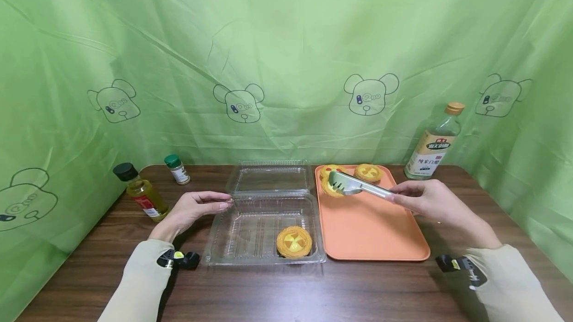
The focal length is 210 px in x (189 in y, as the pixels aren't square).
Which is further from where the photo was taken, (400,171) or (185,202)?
(400,171)

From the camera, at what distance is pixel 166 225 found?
42.7 centimetres

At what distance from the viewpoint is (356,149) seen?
0.633 meters

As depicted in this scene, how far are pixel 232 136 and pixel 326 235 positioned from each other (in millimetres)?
376

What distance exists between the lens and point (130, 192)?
18.22 inches

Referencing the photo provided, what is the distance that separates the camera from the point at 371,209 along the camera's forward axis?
541 millimetres

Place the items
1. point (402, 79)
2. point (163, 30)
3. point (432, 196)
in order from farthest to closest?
point (402, 79), point (163, 30), point (432, 196)

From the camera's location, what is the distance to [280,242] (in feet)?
1.438

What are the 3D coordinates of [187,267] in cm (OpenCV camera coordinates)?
(-19.8, 23.7, 43.2)

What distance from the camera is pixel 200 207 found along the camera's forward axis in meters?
0.457

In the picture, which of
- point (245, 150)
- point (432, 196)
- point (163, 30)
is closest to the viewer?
point (432, 196)

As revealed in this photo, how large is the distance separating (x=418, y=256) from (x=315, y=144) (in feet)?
1.240

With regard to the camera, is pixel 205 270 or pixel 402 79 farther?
pixel 402 79

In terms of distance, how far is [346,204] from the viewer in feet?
1.832

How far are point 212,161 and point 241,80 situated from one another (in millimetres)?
314

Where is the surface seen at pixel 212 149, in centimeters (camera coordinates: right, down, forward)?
(-22.4, -3.9, 64.5)

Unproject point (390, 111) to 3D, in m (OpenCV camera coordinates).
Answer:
(0.261, -0.138, 0.534)

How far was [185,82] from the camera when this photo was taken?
49.6cm

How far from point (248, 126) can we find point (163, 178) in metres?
0.357

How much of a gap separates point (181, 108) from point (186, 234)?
34.6 cm

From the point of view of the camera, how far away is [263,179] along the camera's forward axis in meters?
0.637

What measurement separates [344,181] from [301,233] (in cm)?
16.0

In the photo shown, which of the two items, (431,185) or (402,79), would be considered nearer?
(431,185)
